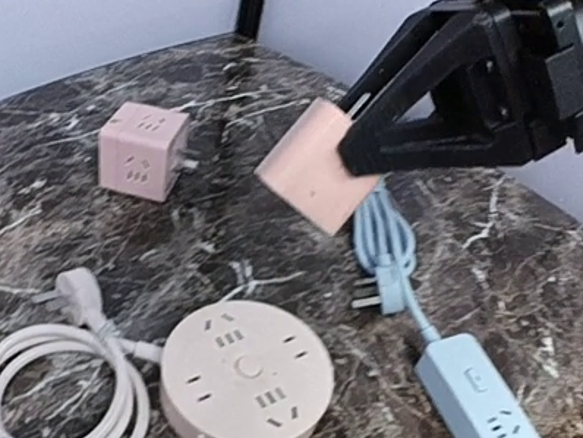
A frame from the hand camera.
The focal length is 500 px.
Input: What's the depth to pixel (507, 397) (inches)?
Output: Looks like 11.8 in.
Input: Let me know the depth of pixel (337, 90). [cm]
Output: 67.4 cm.
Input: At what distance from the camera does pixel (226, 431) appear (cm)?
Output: Depth: 24.4 cm.
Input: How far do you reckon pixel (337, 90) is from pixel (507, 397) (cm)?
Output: It comes to 48.1 cm.
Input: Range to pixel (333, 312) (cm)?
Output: About 36.5 cm from the camera.
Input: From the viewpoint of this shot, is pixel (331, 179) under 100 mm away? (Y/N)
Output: N
